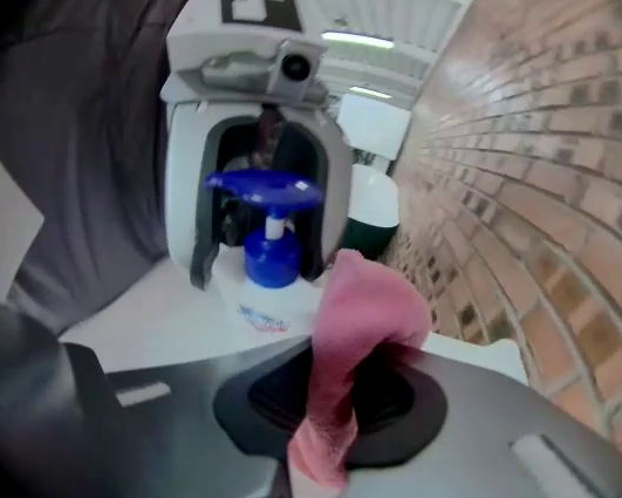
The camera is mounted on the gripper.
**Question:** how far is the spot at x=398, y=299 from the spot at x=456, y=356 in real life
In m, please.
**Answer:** about 0.20 m

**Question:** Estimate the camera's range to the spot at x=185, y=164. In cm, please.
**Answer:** about 7 cm

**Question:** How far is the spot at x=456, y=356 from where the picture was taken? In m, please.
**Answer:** about 0.16 m

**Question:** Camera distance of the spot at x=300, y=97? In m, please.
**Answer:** about 0.09 m

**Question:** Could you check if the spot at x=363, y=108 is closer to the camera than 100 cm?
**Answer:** no

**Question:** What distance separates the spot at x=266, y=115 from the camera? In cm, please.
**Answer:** about 9 cm

